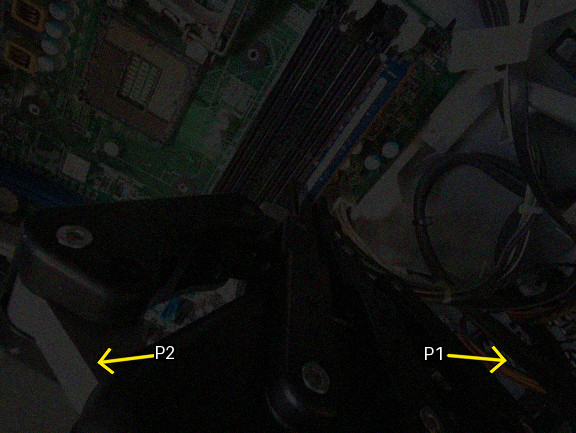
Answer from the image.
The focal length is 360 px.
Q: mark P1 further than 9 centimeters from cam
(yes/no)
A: Yes
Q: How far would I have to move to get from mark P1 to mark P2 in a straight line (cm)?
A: About 21.1 centimeters
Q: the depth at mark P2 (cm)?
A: About 6.1 centimeters
